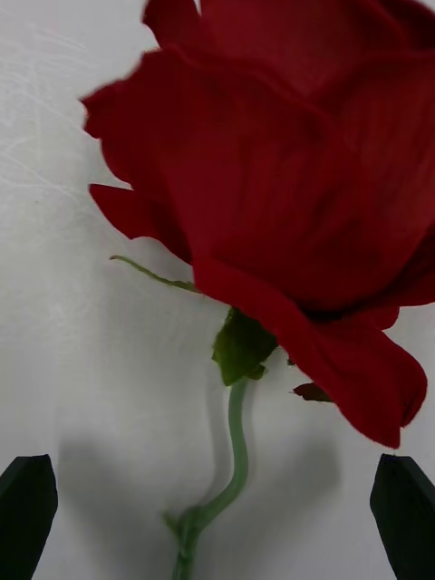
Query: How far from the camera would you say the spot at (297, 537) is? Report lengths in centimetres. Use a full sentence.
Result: The z-distance from the camera to the spot at (297, 537) is 12.0 cm.
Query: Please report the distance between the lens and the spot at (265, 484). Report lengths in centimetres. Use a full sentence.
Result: The camera sees the spot at (265, 484) at a depth of 11.8 cm.
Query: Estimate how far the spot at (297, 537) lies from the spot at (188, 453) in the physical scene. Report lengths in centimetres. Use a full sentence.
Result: The real-world distance between the spot at (188, 453) and the spot at (297, 537) is approximately 4.8 cm.
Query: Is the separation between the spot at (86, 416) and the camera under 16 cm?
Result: Yep.
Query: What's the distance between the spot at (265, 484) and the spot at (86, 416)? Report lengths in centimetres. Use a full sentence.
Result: As the crow flies, the spot at (265, 484) to the spot at (86, 416) is 6.3 cm.
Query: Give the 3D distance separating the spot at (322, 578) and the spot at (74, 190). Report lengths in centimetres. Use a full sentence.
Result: The distance separating the spot at (322, 578) and the spot at (74, 190) is roughly 15.3 cm.
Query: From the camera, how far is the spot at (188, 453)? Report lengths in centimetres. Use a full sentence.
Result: From where the picture was taken, the spot at (188, 453) is about 11.5 cm away.
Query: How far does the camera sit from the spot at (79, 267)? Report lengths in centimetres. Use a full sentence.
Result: The spot at (79, 267) lies at roughly 10.9 cm from the camera.
